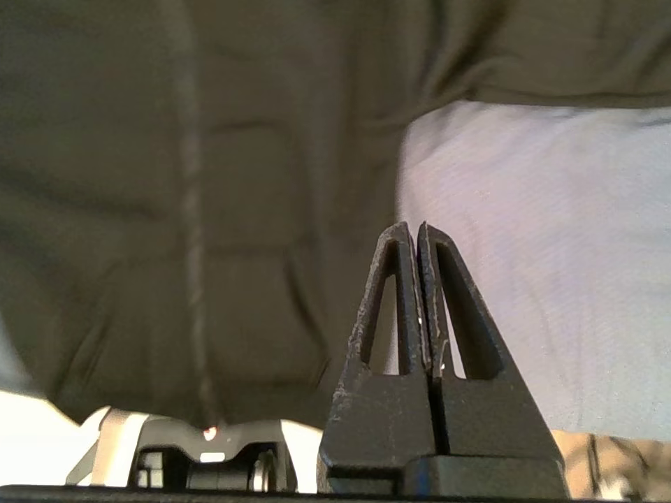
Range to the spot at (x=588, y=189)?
about 48.2 cm

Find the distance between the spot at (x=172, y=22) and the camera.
about 50.8 cm

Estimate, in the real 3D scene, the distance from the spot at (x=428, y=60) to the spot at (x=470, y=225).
about 18.7 cm

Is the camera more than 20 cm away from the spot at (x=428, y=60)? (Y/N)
Y

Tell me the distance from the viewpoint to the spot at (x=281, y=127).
about 51.6 cm

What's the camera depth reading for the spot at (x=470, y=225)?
about 49.8 cm

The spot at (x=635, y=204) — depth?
about 47.9 cm

